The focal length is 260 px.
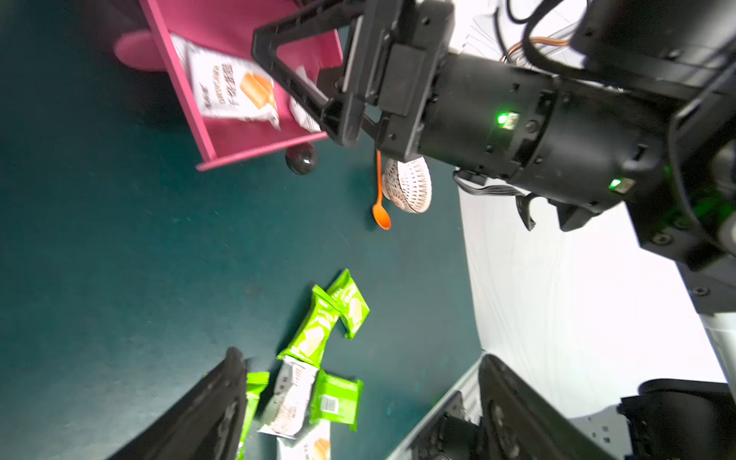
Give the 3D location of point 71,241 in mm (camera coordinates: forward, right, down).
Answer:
(178, -204, 11)

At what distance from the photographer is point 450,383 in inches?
21.55

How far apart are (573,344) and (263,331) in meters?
0.676

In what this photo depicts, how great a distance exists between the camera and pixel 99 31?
20.2 centimetres

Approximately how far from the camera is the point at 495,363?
0.087 meters

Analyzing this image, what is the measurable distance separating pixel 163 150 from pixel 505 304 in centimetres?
75.1

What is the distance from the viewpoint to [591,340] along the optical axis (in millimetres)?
564

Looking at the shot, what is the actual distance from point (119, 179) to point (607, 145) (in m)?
0.309

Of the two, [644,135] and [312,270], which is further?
[312,270]

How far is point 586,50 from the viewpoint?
10.7 centimetres

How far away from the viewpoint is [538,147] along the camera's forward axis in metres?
0.117

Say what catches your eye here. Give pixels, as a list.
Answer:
- white patterned bowl (408,189)

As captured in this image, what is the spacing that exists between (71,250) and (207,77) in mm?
147

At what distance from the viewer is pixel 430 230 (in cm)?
57.1

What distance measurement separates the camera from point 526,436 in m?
0.071

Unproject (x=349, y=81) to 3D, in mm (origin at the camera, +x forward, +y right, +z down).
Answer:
(112, -7, -58)

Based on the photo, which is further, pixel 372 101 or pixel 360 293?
pixel 360 293

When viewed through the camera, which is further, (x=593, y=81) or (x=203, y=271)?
(x=203, y=271)
